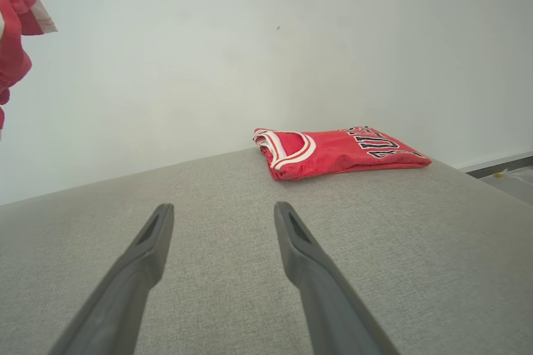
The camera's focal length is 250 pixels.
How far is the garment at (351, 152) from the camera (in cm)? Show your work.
True size: about 20.6 cm
Edges: (264, 154), (415, 151)
Size in pixels = sqrt((415 - 264)^2 + (154 - 151)^2) = 151 px
Distance = focal length * true size / size in pixels = 250 * 20.6 / 151 = 34.1 cm
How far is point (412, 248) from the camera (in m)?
0.215
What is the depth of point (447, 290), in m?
0.180
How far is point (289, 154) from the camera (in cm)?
34.4
